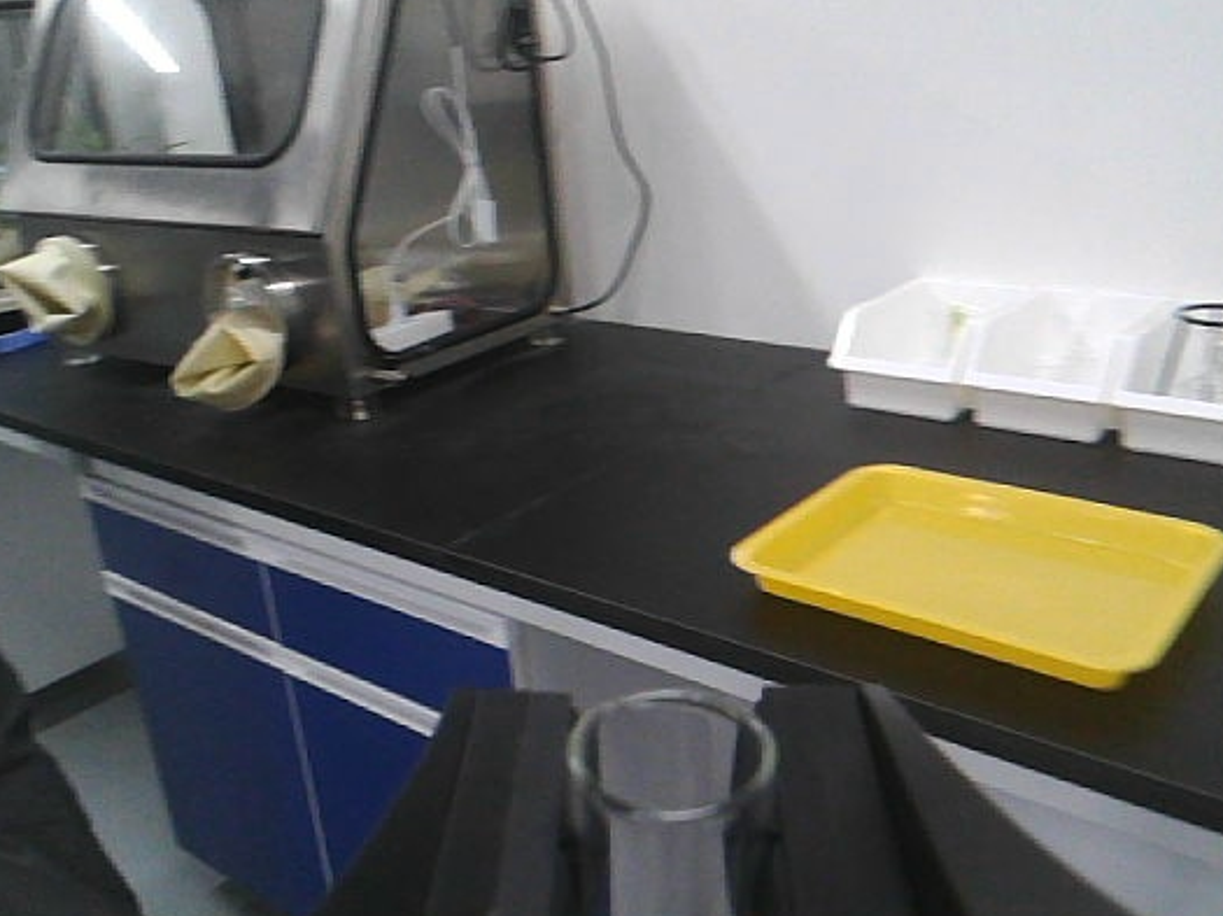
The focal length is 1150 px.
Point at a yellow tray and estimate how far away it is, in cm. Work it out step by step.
Pixel: (1068, 588)
Opposite edges: (766, 524), (1188, 614)
Apparent size = sqrt((1188 - 766)^2 + (614 - 524)^2) = 431 px
Actual size: about 33.0 cm
Depth = focal length * actual size / apparent size = 1150 * 33.0 / 431 = 88.1 cm
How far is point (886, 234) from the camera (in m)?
1.482
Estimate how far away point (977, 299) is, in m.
1.423
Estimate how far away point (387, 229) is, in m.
1.495
